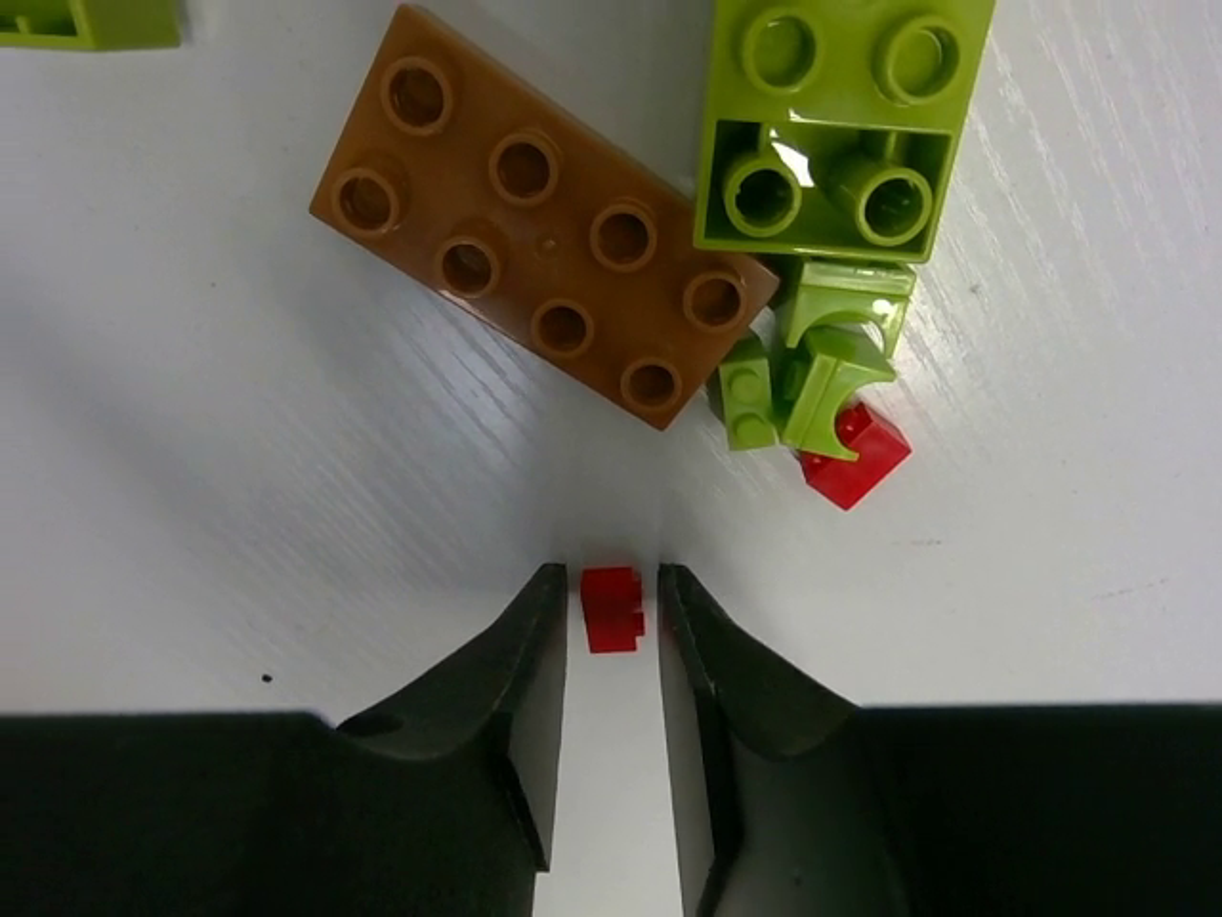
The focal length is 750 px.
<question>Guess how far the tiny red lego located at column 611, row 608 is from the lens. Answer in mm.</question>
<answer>The tiny red lego located at column 611, row 608 sits about 148 millimeters away.</answer>
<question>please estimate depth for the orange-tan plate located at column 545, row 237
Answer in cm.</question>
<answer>The depth is 10.8 centimeters.</answer>
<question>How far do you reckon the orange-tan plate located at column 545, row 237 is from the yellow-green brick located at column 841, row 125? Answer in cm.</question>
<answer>Looks like 4.2 centimeters.</answer>
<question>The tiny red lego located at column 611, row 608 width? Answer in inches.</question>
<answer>The tiny red lego located at column 611, row 608: about 0.5 inches.</answer>
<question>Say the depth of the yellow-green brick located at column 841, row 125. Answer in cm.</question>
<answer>About 9.1 centimeters.</answer>
